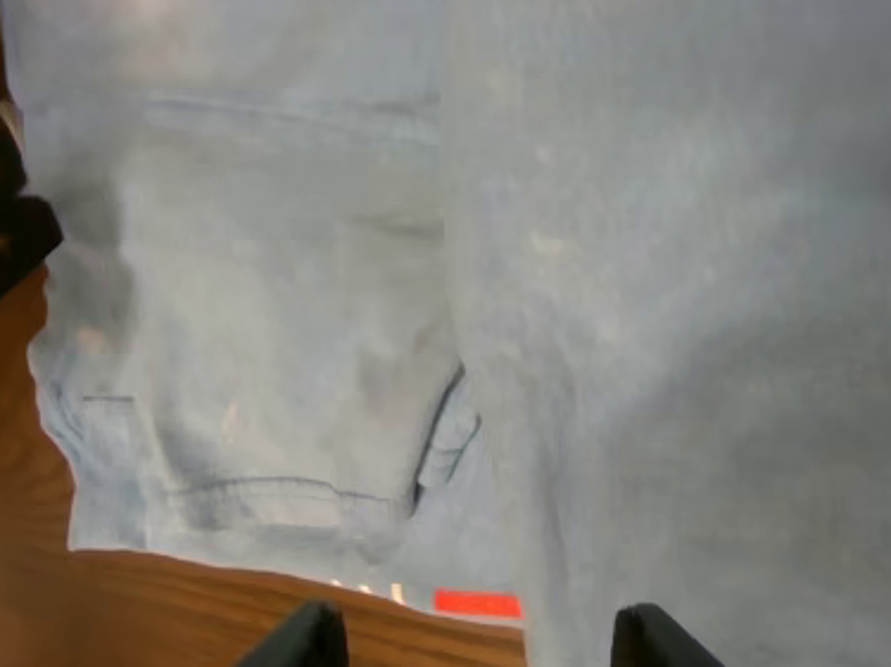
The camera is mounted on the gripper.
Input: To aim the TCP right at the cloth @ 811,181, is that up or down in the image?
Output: up
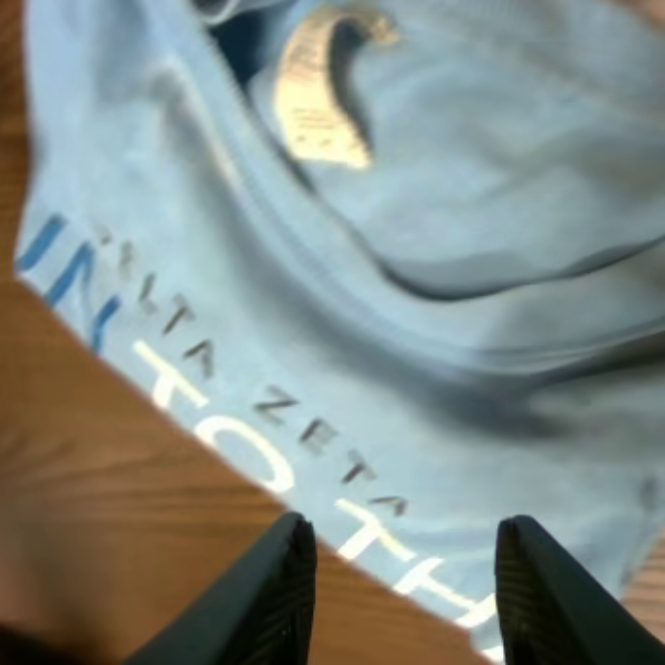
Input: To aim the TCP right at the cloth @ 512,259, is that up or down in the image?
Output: up
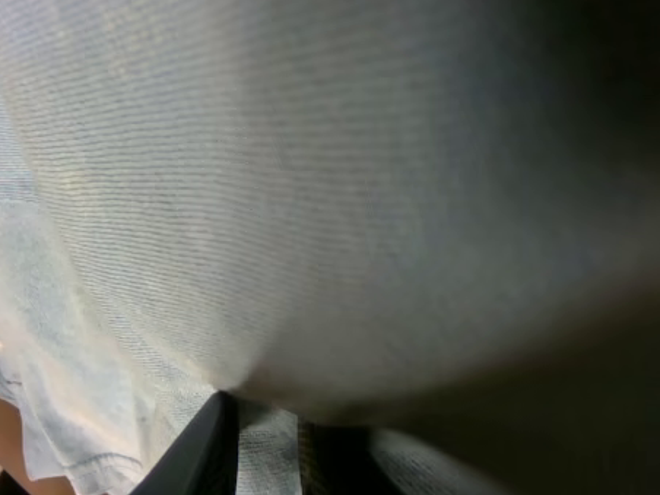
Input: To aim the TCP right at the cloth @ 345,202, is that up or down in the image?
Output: up
